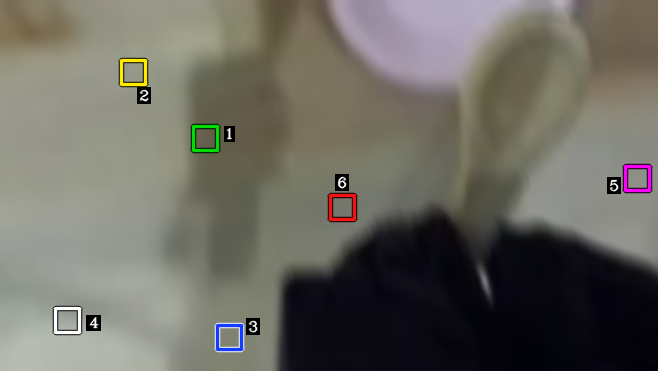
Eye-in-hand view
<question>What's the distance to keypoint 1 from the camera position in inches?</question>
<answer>about 10.8 inches</answer>
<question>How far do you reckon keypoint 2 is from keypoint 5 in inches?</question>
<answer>about 6.8 inches</answer>
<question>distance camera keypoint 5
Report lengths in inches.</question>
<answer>about 12.3 inches</answer>
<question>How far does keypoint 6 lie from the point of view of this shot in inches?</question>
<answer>about 11.6 inches</answer>
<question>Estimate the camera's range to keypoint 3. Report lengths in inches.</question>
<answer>about 11.9 inches</answer>
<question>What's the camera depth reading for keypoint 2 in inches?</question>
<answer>about 10.4 inches</answer>
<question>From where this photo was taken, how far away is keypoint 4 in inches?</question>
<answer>about 11.4 inches</answer>
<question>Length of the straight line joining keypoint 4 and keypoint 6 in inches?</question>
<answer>about 3.8 inches</answer>
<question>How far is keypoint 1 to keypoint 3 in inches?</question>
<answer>about 2.8 inches</answer>
